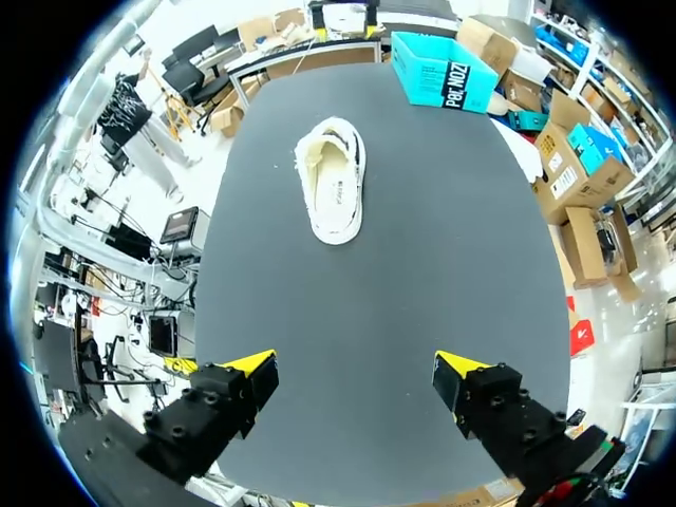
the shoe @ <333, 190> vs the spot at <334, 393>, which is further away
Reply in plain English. That's the shoe @ <333, 190>.
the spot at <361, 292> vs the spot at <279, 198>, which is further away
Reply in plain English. That's the spot at <279, 198>.
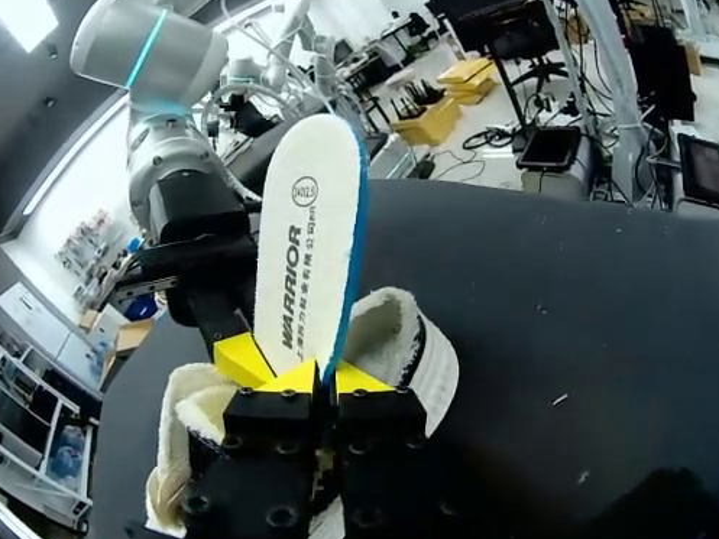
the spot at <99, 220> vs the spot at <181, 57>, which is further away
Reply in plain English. That's the spot at <99, 220>.
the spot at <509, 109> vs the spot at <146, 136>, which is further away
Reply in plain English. That's the spot at <509, 109>.
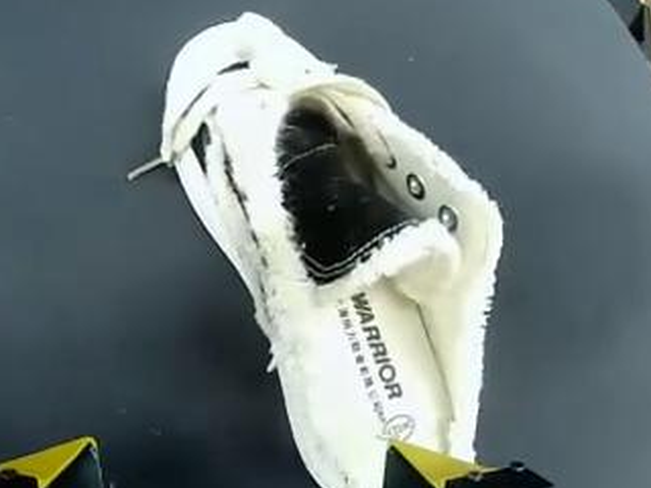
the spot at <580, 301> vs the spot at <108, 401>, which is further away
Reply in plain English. That's the spot at <580, 301>.
